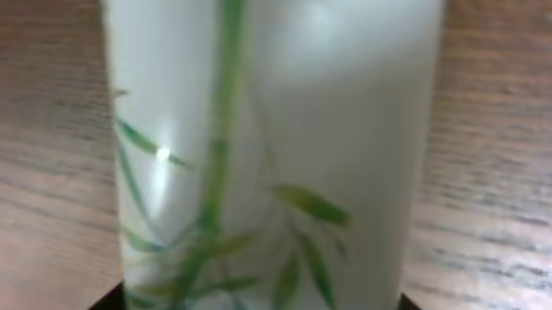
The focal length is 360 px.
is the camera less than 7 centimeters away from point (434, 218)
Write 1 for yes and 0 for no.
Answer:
0
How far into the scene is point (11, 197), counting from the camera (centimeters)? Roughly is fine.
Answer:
14
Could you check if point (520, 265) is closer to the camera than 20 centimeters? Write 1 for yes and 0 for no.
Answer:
1
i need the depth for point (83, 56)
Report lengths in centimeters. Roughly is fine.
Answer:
10
